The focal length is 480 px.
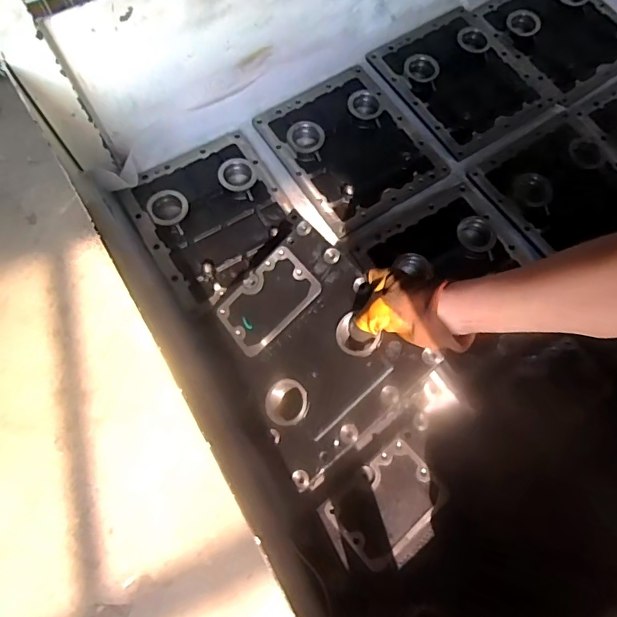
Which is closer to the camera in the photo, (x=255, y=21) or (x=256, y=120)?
(x=255, y=21)

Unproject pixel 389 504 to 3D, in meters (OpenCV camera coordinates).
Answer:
(0.092, 0.221, 0.544)

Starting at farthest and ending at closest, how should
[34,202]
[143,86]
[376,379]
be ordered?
[34,202] > [143,86] > [376,379]

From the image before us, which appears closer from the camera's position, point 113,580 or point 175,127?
point 175,127

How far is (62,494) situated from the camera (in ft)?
3.297

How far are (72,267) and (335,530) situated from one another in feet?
2.970

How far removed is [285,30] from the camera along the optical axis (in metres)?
0.687

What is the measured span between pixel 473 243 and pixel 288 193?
11.15 inches

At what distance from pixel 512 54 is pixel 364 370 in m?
0.661

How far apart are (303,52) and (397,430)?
573 mm

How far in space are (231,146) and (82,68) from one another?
0.228 meters

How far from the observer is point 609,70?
81.7 centimetres

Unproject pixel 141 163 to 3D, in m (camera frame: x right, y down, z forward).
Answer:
(-0.243, -0.212, 0.704)

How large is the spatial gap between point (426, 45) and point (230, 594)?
1081 millimetres

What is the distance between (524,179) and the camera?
2.346 ft

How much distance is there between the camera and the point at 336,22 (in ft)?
2.394

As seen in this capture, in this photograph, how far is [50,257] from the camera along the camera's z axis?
3.836 feet

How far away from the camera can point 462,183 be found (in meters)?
0.734

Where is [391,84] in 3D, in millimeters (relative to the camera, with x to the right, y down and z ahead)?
(136, -368, 791)

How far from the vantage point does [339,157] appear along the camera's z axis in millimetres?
736

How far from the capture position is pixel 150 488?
3.332 ft

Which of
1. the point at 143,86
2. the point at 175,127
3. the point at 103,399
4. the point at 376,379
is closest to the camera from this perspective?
the point at 376,379

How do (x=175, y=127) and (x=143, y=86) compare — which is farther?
(x=175, y=127)
